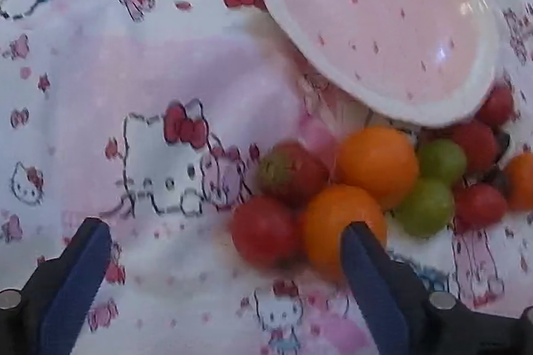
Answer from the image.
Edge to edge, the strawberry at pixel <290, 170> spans 1 in.
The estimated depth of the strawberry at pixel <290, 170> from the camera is 6 in.
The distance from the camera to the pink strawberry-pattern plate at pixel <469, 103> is 8 in.
